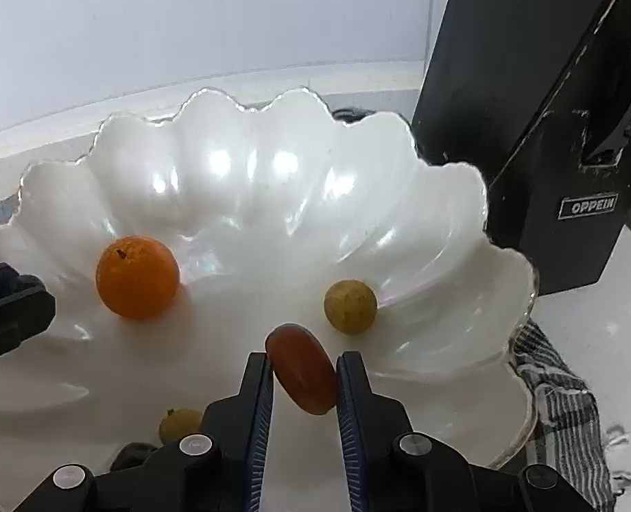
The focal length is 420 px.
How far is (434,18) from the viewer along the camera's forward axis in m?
0.28

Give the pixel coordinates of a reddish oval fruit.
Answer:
[301, 367]

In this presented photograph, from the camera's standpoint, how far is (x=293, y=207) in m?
0.26

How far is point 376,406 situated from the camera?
95mm

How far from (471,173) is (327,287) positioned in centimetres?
9.7

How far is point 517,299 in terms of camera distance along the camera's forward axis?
0.509 ft

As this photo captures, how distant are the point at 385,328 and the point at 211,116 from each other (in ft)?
0.56

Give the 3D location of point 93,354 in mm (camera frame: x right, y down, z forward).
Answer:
(-121, 54, 205)

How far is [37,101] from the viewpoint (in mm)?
274

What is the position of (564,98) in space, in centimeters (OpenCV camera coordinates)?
(10.0, -6.3, 14.0)

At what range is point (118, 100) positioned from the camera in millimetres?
292

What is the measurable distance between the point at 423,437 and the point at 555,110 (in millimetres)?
142

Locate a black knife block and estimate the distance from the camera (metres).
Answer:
(538, 107), 0.150 metres

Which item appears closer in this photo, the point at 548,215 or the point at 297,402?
the point at 297,402

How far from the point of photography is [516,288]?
0.16m

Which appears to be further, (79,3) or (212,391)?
(79,3)

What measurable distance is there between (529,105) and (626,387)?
168 mm

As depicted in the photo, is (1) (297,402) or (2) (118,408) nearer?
(1) (297,402)

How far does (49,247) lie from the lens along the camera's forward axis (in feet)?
0.73
